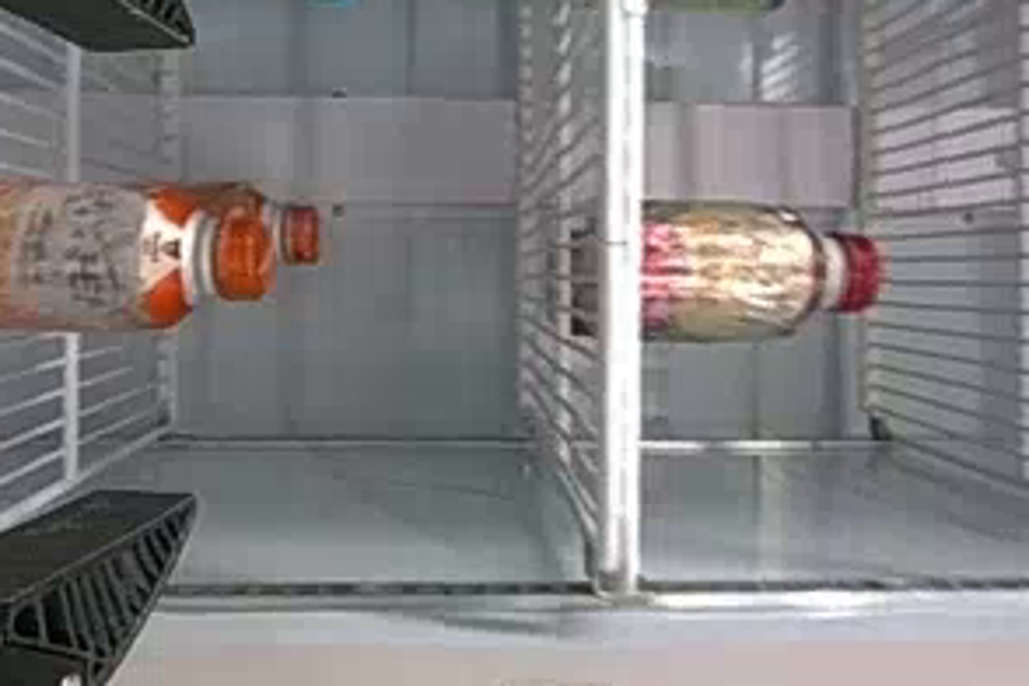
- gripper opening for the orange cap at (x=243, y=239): 2.6 cm.
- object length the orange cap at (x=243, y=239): 4.0 cm.
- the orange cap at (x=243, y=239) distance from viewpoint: 33.8 cm.
